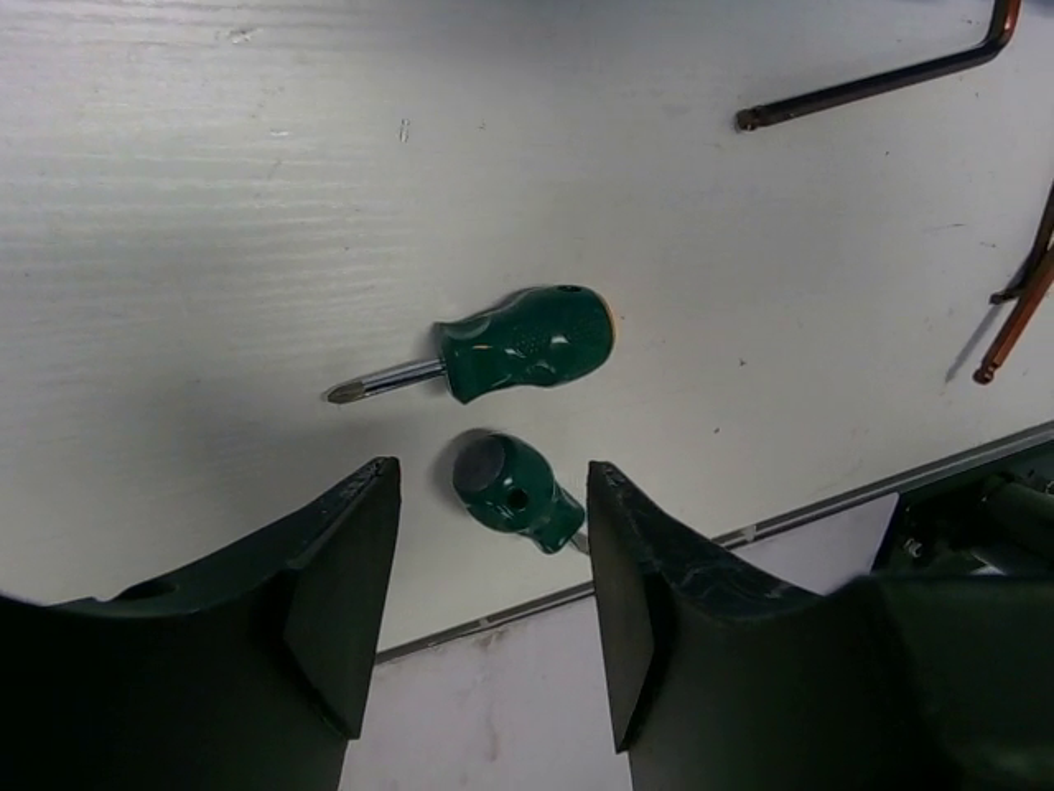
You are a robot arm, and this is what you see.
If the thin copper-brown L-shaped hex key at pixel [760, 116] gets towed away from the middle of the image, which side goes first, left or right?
right
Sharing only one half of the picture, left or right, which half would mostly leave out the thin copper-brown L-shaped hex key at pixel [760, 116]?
left
